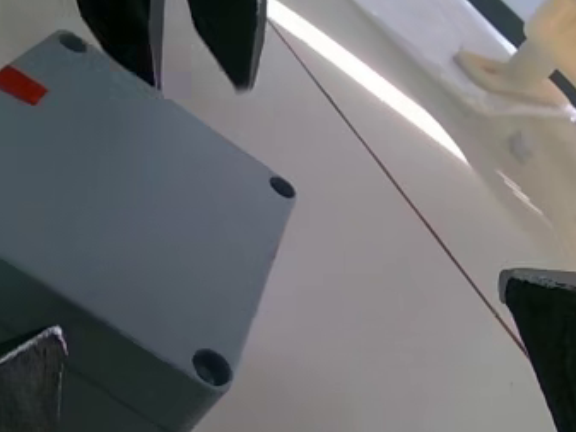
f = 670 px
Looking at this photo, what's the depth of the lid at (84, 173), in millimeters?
approximately 129 millimeters
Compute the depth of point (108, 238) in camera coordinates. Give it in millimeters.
approximately 119 millimeters
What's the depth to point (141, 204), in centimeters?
approximately 13.2 centimeters
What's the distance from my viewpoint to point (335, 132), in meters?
approximately 0.337 meters
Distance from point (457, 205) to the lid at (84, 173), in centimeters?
approximately 25.9 centimeters
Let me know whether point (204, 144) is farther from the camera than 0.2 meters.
no
